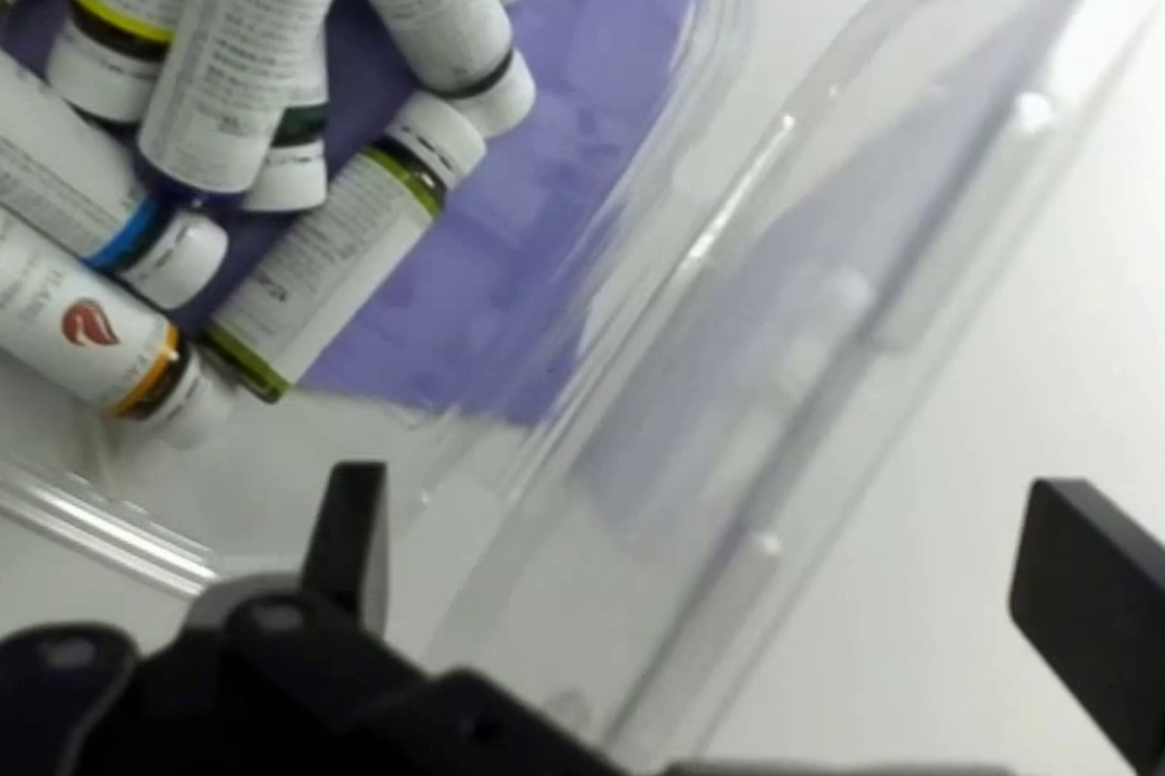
Can you estimate how long the bottle located at <287, 311> is in millimetres? Digits only. 77
